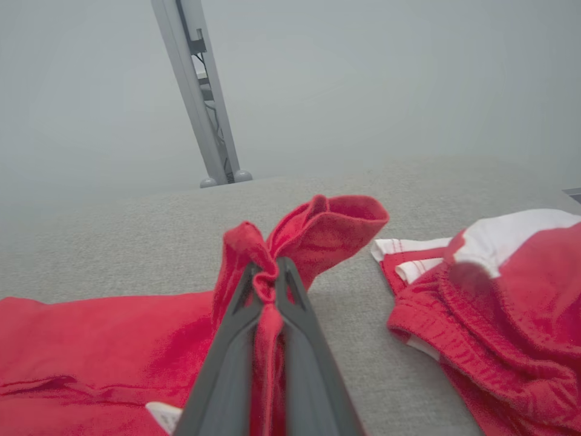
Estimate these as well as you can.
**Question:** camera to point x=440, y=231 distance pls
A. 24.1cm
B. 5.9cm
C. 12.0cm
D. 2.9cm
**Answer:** A. 24.1cm

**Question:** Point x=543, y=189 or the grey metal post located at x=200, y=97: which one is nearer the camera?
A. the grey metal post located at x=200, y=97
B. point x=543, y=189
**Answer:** B. point x=543, y=189

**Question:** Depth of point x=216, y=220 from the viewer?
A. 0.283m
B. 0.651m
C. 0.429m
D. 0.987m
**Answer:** A. 0.283m

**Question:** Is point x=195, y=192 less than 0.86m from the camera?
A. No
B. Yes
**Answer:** B. Yes

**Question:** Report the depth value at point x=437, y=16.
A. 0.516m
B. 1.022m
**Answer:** A. 0.516m

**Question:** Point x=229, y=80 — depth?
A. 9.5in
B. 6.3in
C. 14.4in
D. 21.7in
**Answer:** D. 21.7in

